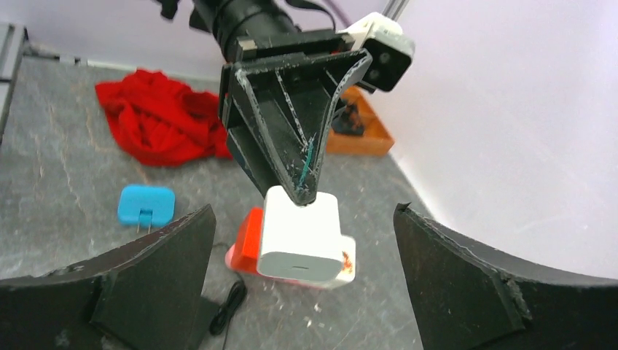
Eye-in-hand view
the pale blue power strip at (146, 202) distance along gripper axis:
14.9 centimetres
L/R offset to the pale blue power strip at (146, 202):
left by 20.7 centimetres
